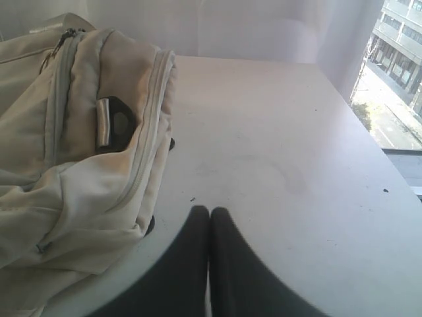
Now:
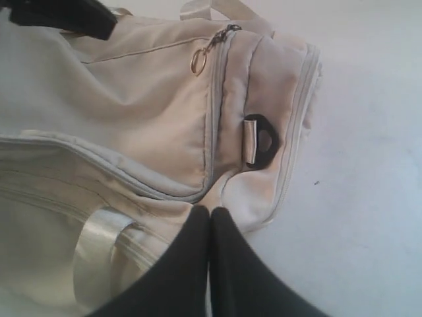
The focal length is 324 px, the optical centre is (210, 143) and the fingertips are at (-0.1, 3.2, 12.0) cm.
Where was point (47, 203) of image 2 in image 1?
out of view
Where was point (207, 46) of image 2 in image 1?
[55, 48]
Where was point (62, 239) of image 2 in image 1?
out of view
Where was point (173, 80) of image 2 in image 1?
[18, 85]
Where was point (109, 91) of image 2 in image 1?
out of view
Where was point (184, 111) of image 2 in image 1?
[23, 104]
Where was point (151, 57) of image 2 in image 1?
out of view
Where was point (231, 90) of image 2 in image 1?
[79, 73]
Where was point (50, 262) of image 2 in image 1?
out of view
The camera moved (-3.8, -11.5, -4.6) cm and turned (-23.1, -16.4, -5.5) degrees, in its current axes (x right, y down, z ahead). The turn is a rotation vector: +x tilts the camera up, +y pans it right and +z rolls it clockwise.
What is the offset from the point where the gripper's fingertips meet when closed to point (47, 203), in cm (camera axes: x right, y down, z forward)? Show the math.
In image 1: out of view, so can't triangulate
Depth ≈ 27.8 cm
Right of the camera ≈ -13.8 cm
Down from the camera ≈ 5.1 cm
Offset = (right, down, depth) − fingertips = (-13.8, 5.1, 27.8) − (-0.1, 3.2, 12.0) = (-13.7, 1.9, 15.8) cm
If I closed now, would that point be between the fingertips? no
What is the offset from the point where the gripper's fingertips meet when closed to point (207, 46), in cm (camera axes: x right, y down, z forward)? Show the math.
In image 1: (55, 48)
Lens distortion: small
Corrected for the turn = (55, 48) rotated by (23.1, 16.4, 5.5) degrees = (154, -118)
Parallax in y = -118 − 46 = -164 px
Pixels from centre = -118 − 143 = -261 px
Depth = (focal length × move down − pixels from centre × move ahead) ÷ parallax = (324 × (-11.5) − (-261) × (-4.6)) ÷ (-164) = (-3726 − 1200.6) ÷ (-164) = -4926.6 ÷ (-164) = 30.0 cm
Right of the camera = (x − centre x) × depth ÷ focal length = (207 − 210) × 30.0 ÷ 324 = -0.3 cm
Down from the camera = (y − centre y) × depth ÷ focal length = (46 − 143) × 30.0 ÷ 324 = -9.0 cm
Offset = (right, down, depth) − fingertips = (-0.3, -9.0, 30.0) − (-0.1, 3.2, 12.0) = (-0.2, -12.2, 18.0) cm
If I closed now, would that point be between the fingertips? no
